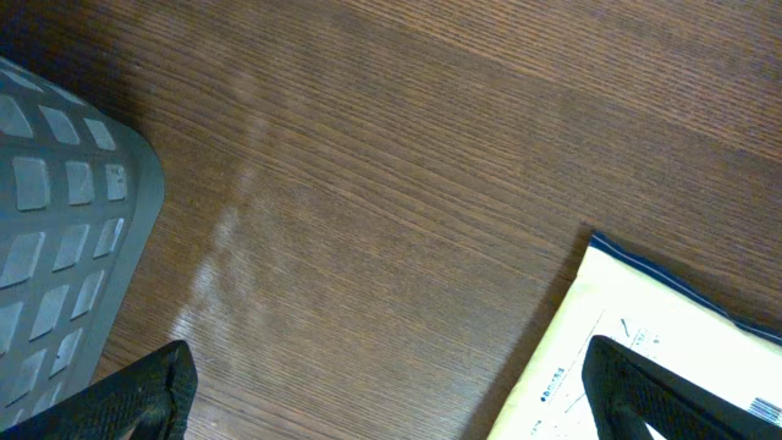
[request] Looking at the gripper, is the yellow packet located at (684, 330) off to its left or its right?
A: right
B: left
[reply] A
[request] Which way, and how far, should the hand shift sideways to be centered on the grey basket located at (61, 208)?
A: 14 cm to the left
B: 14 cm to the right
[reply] A
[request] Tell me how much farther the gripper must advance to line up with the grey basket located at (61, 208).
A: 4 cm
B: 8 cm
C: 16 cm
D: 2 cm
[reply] B
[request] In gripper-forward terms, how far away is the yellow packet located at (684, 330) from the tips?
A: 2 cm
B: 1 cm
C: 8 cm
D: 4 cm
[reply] C
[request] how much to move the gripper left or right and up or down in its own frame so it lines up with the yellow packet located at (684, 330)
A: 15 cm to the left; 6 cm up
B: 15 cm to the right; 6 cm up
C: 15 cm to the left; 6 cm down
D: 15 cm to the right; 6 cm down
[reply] D
